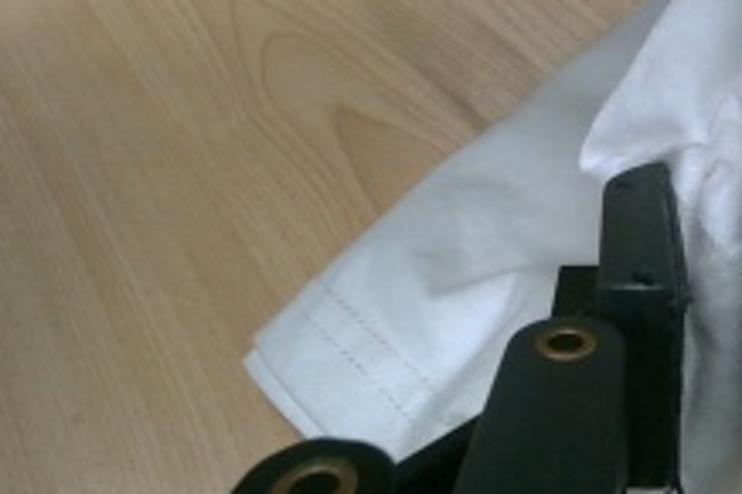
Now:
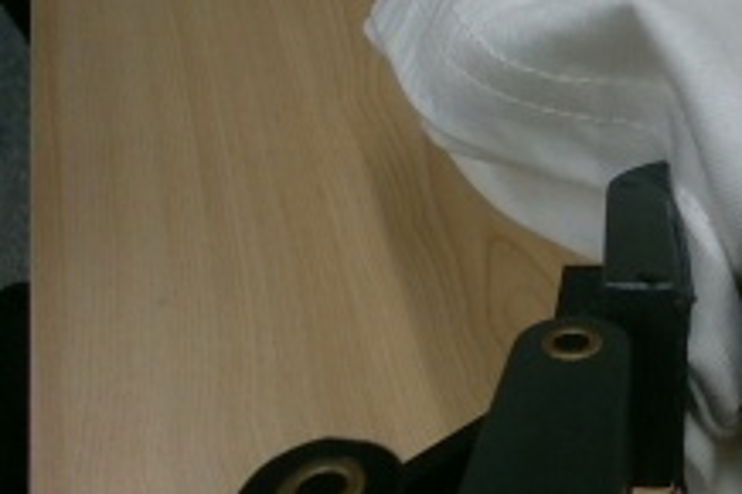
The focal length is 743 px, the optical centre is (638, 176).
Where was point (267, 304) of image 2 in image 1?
[206, 383]
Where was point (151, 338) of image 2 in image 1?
[74, 465]
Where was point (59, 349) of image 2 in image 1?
out of view
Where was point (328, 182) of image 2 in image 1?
[238, 220]
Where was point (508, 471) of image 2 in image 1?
on the gripper
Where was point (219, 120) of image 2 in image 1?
[85, 183]
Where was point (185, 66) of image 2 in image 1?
[24, 130]
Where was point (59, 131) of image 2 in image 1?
out of view
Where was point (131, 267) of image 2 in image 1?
[23, 387]
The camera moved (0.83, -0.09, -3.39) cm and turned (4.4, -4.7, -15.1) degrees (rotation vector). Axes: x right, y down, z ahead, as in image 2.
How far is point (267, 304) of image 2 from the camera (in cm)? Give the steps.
Match in image 1: (206, 383)
Lens distortion: small
Corrected for the turn = (206, 383) rotated by (-4.4, 4.7, 15.1) degrees = (232, 324)
Shift in x = 232 - 267 = -35 px
Pixels from centre = 232 - 638 = -406 px
Depth = (focal length * move right - pixels from centre * move ahead) / shift = (743 * 0.83 - (-406) * (-3.39)) / (-35) = (616.69 - 1376.34) / (-35) = -759.65 / (-35) = 21.7 cm
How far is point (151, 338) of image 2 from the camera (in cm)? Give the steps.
Match in image 1: (74, 465)
Lens distortion: small
Corrected for the turn = (74, 465) rotated by (-4.4, 4.7, 15.1) degrees = (92, 366)
Shift in x = 92 - 151 = -59 px
Pixels from centre = 92 - 638 = -546 px
Depth = (focal length * move right - pixels from centre * move ahead) / shift = (743 * 0.83 - (-546) * (-3.39)) / (-59) = (616.69 - 1850.94) / (-59) = -1234.25 / (-59) = 20.9 cm
